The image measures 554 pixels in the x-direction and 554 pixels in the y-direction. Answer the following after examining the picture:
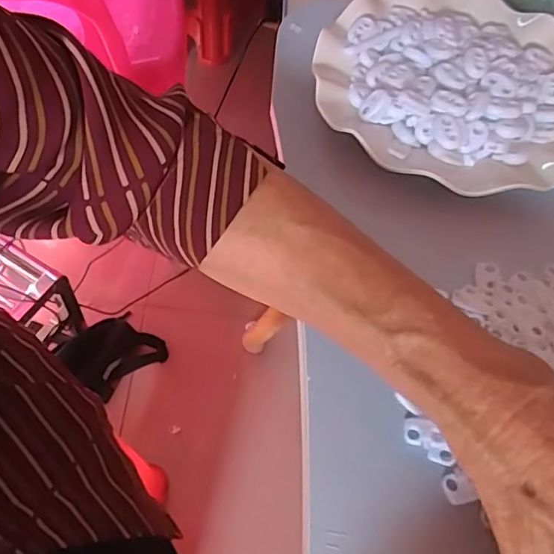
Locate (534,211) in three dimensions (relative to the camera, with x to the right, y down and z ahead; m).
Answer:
(0.142, -0.038, 0.332)

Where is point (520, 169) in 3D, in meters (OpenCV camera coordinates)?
(0.139, -0.063, 0.339)

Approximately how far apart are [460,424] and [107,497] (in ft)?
0.872

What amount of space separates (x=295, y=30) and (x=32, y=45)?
0.248m

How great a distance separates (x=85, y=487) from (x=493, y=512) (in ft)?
0.860

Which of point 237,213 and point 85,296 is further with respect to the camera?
point 85,296

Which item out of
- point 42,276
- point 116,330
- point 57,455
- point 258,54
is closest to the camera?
point 57,455

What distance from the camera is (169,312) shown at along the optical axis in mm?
1093

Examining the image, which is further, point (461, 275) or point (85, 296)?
point (85, 296)

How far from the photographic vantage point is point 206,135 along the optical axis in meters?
0.269

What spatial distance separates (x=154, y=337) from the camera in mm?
1043

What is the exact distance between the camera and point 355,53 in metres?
0.374

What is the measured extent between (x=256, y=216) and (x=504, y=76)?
207 millimetres

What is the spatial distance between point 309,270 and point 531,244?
149 mm

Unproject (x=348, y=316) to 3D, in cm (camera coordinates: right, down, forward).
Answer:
(2.8, 1.5, 23.8)

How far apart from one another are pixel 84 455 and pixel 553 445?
290mm

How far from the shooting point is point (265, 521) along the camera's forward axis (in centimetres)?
91.5

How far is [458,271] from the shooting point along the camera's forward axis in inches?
12.58

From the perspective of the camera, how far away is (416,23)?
385mm

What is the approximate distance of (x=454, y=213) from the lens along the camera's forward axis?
0.329m

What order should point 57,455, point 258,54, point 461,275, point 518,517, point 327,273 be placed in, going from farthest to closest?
point 258,54 → point 57,455 → point 461,275 → point 327,273 → point 518,517

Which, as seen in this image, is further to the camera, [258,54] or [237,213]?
[258,54]

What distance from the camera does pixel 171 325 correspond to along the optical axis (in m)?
1.075
